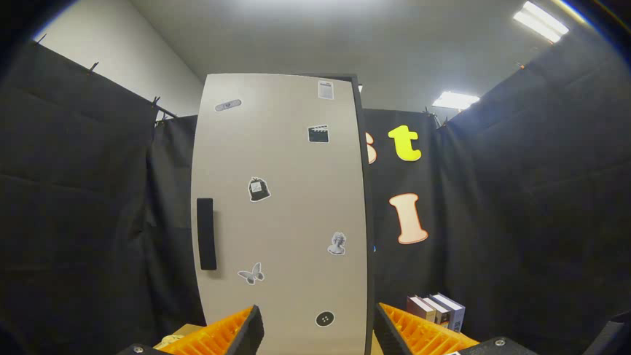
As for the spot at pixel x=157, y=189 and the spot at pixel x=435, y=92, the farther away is the spot at pixel x=435, y=92.
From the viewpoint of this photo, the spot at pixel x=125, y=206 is 2.8 ft away.
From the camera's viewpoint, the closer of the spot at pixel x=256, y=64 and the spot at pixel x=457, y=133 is the spot at pixel x=457, y=133.
